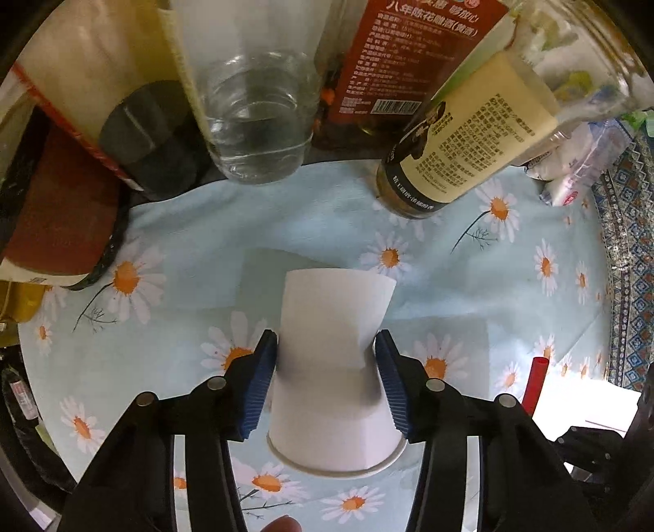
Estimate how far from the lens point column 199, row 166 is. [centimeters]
Approximately 13.0cm.

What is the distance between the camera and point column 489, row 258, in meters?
The camera is 0.180m from point column 489, row 258.

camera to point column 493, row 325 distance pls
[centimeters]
17.7cm from the camera.

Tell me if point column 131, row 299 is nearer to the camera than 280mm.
yes

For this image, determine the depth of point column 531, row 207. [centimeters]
Point column 531, row 207 sits about 20.1cm away.

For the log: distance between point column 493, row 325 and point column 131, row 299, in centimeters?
They're about 27.4cm apart.

